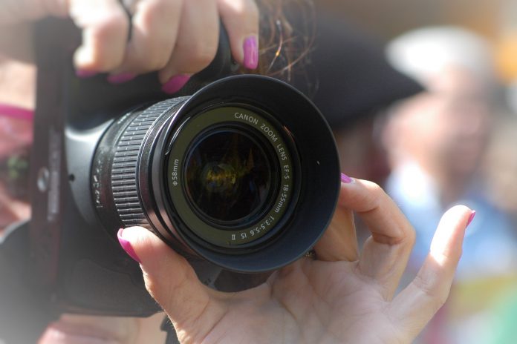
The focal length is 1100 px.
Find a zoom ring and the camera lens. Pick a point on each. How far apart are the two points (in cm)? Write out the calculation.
Zoom ring: pixel (131, 164), depth ~ 46.5 cm
Camera lens: pixel (223, 173), depth ~ 47.5 cm
Gap in the image plane ~ 3.9 cm
Depth gap = 47.5 - 46.5 = 1.0 cm
Straight-line distance = sqrt(gap in the image plane**2 + depth gap**2) = sqrt(3.9**2 + 1.0**2) = 4.0 cm
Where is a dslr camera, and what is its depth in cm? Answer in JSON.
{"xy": [168, 177], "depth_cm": 44.5}
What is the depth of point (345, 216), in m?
0.513
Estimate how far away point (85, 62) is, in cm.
48.3
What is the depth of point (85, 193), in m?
0.499
